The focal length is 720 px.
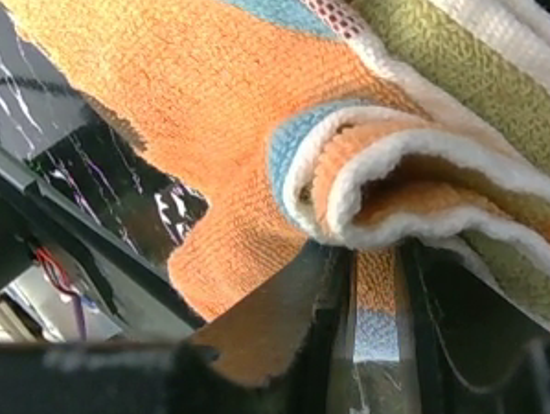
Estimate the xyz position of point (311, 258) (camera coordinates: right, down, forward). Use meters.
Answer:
(0.006, 0.008, 0.111)

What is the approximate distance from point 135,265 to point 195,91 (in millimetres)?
287

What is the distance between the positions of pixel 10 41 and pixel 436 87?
0.819 ft

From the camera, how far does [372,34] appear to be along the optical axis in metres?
0.107

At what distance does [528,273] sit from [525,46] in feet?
0.123

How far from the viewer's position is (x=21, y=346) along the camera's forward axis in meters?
0.039

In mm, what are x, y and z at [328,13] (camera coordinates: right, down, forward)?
(8, -29, 107)

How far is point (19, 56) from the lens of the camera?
0.314 meters

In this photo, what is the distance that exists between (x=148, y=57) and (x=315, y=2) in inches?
2.47

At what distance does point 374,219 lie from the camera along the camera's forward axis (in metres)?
0.107

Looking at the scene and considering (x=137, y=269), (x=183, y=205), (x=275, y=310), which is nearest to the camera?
(x=275, y=310)

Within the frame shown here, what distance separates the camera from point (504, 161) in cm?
10.4

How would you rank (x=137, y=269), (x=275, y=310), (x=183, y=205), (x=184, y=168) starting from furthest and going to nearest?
(x=137, y=269) > (x=183, y=205) > (x=184, y=168) > (x=275, y=310)

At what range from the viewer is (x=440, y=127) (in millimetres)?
106

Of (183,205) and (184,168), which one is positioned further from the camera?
(183,205)

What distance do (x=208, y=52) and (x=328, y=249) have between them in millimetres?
51

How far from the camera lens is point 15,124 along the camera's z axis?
1.318 ft

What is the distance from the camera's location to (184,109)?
16.6cm

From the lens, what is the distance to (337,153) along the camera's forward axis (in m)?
0.107

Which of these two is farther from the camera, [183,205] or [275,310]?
[183,205]

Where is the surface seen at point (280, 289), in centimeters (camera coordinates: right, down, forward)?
(0.1, 1.1, 10.0)

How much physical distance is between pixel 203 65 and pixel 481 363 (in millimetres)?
96
